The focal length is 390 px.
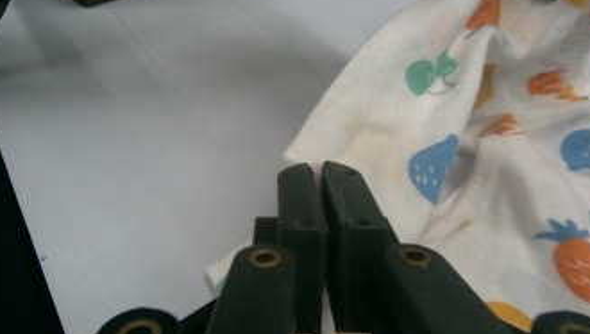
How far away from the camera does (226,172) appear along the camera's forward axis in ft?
0.731

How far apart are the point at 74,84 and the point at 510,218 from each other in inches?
10.93

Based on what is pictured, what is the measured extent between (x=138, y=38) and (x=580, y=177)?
1.019 ft

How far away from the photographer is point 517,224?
0.665 ft

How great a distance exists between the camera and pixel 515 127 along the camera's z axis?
8.81 inches

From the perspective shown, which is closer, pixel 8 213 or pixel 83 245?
pixel 83 245

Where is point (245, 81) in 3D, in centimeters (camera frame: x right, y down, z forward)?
(-3.4, -6.0, 27.0)

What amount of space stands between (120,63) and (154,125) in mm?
68

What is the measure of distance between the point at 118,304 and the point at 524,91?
254 millimetres

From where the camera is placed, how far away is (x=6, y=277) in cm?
18.4

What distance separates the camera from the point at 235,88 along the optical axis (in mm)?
265

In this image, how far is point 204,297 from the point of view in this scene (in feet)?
0.587

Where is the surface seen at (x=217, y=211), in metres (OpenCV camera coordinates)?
(-0.042, 0.024, 0.207)

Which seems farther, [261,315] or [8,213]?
[8,213]

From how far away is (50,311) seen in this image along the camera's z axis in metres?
0.172

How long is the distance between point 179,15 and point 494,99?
0.787ft

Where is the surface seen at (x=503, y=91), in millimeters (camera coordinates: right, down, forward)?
(125, -45, 238)

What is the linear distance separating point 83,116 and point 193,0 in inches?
5.75

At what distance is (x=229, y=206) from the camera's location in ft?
0.688

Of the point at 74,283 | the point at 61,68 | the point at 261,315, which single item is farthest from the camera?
the point at 61,68

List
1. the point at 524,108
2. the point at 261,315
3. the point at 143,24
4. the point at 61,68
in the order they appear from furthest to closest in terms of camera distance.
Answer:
the point at 143,24 > the point at 61,68 > the point at 524,108 > the point at 261,315

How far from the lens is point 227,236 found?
0.651 ft

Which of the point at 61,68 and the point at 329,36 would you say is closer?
the point at 61,68
